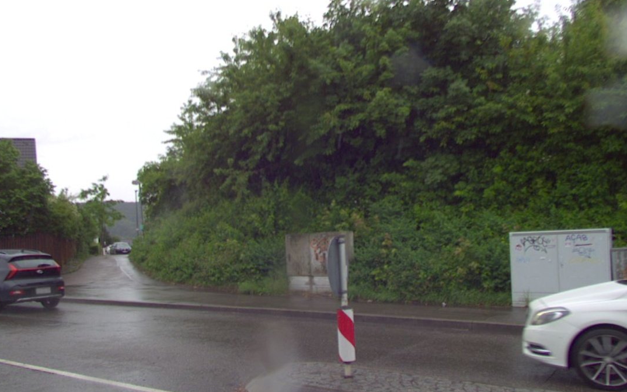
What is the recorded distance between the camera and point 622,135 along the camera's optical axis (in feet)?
48.5

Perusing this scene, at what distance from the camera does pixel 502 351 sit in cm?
1267

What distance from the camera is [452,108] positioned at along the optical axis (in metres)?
15.5

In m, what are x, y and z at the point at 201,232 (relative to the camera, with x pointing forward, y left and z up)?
(20.22, 3.96, -1.26)

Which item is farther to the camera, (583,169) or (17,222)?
(17,222)

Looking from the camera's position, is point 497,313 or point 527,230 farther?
point 527,230

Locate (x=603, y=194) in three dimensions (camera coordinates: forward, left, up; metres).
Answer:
(15.01, -7.00, 0.00)

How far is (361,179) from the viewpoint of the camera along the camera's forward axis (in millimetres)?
17728

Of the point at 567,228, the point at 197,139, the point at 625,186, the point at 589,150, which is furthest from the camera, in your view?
the point at 197,139

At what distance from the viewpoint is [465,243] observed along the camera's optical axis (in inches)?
538

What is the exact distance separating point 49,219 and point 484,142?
16.6 meters

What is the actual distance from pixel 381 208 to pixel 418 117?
8.65 feet

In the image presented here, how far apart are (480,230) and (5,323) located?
36.3 feet

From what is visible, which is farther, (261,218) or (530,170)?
(261,218)

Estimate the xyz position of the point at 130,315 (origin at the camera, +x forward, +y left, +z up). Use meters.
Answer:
(12.36, 4.02, -2.53)

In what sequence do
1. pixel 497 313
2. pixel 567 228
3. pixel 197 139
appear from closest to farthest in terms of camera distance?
pixel 497 313 < pixel 567 228 < pixel 197 139

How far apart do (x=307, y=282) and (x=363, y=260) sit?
1.97 meters

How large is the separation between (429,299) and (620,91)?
6.26 meters

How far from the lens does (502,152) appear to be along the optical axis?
15692mm

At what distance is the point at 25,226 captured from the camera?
21875 millimetres

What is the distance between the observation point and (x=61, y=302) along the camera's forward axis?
12.4 meters

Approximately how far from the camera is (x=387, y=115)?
16.0 m

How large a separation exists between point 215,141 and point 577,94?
37.8ft
